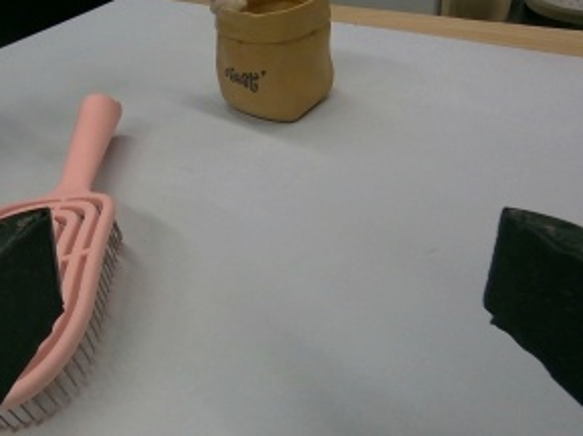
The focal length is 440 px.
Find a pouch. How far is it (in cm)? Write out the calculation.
Location: (279, 47)
Edges: (217, 39), (330, 33)
Apparent span = √((330 - 217)² + (39 - 33)²) = 113 px
True span ≈ 7.5 cm
Distance = focal length × true span / apparent span = 440 × 7.5 / 113 = 29.2 cm
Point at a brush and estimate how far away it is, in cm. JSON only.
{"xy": [77, 184], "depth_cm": 25.4}
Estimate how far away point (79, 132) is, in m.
0.289
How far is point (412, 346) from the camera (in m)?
0.167
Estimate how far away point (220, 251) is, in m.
0.225
